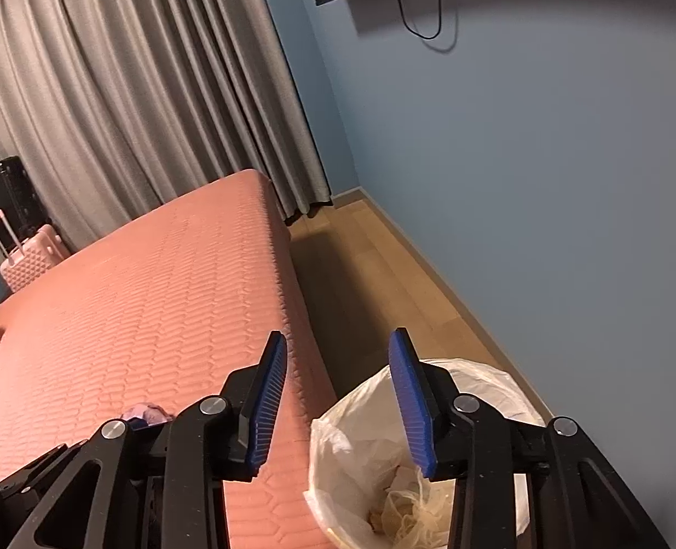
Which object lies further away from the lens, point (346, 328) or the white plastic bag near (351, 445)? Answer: Point (346, 328)
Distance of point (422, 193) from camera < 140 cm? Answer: Yes
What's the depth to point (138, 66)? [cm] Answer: Approx. 120 cm
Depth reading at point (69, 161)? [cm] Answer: Approx. 129 cm
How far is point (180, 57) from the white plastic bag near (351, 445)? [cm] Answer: Approx. 165 cm
